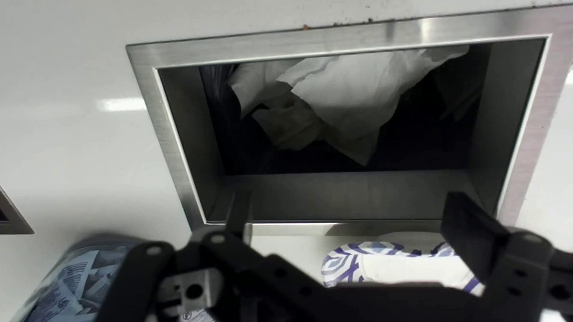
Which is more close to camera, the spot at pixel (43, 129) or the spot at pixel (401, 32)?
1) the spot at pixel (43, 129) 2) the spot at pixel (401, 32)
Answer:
2
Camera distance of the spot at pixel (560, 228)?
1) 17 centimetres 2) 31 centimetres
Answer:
2
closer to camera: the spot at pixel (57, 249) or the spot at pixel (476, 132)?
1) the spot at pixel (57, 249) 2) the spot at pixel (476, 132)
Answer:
2
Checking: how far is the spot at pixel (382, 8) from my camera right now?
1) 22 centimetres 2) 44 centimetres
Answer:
1
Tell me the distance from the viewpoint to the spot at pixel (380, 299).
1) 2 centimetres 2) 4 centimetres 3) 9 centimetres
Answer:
3
